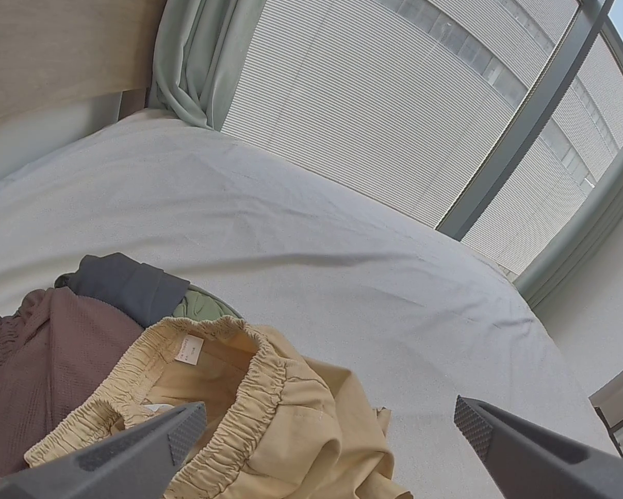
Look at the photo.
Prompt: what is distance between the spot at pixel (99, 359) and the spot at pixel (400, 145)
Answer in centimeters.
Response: 133.2 centimeters.

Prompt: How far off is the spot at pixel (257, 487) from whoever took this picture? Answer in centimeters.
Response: 13.0 centimeters.

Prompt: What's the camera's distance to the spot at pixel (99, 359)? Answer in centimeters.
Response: 19.2 centimeters.

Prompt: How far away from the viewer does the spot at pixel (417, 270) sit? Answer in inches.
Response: 30.7 inches.

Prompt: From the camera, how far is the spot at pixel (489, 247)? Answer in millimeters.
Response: 1447 millimeters.

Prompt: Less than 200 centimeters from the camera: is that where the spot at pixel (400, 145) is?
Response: Yep.

